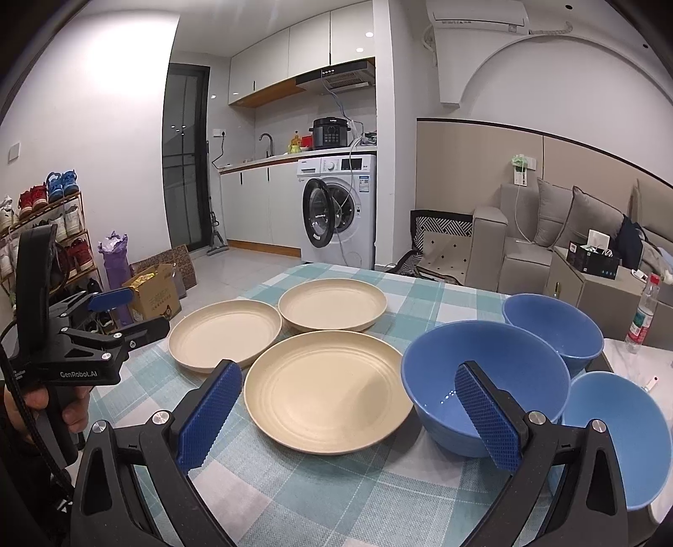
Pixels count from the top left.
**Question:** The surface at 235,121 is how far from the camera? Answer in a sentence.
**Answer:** The range from the camera to the surface at 235,121 is 2261 millimeters.

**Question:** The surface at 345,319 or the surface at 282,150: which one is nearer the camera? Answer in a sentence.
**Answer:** Of the surface at 345,319 and the surface at 282,150, the lower depth value goes to the surface at 345,319.

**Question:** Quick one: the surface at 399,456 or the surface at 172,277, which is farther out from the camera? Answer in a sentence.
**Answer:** As for the surface at 172,277 and the surface at 399,456, the farther away is the surface at 172,277.

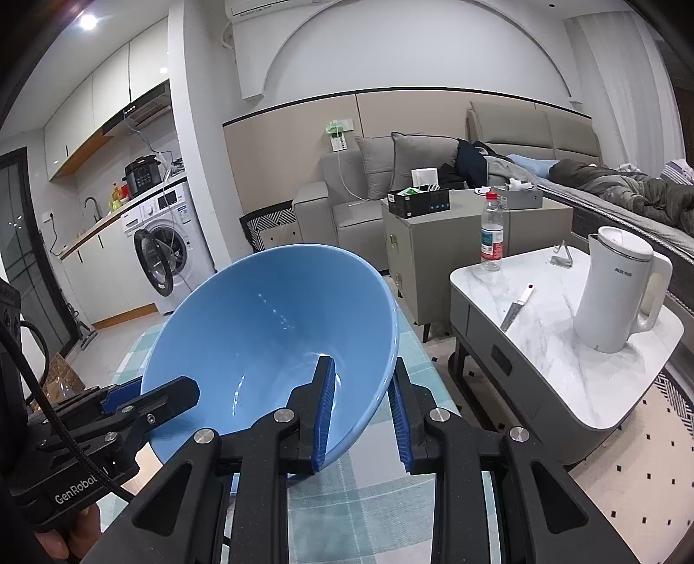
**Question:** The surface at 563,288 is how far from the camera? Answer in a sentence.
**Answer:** The range from the camera to the surface at 563,288 is 572 millimeters.

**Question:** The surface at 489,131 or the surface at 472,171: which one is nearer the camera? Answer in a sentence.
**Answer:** Of the surface at 489,131 and the surface at 472,171, the lower depth value goes to the surface at 472,171.

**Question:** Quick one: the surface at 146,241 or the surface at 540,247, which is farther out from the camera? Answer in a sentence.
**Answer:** As for the surface at 540,247 and the surface at 146,241, the farther away is the surface at 146,241.

